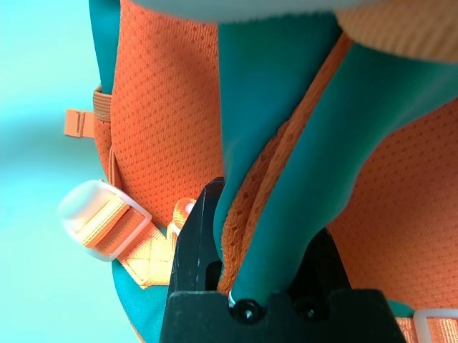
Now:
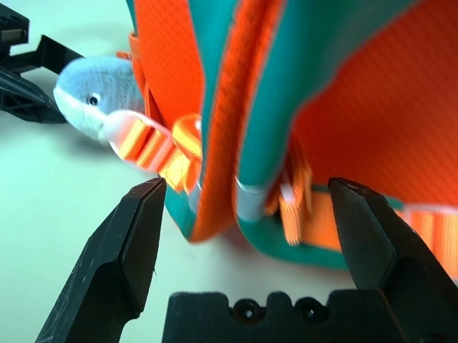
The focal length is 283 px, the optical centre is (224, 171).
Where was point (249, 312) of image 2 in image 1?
on the gripper
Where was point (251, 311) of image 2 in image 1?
on the gripper
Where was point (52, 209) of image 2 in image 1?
out of view
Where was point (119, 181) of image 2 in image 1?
[54, 254]
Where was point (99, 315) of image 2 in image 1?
on the gripper
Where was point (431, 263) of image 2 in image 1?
on the gripper
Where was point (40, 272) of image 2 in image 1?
out of view
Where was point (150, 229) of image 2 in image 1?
on the gripper
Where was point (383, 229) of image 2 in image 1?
on the gripper
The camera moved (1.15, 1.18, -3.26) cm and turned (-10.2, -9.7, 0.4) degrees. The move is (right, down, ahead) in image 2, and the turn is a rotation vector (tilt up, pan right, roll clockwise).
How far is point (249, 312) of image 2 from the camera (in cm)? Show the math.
Match in image 1: it moves with the camera, so can't triangulate
Estimated depth ≈ 6.2 cm
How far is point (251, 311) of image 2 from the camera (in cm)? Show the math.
Match in image 1: it moves with the camera, so can't triangulate
Estimated depth ≈ 6.2 cm
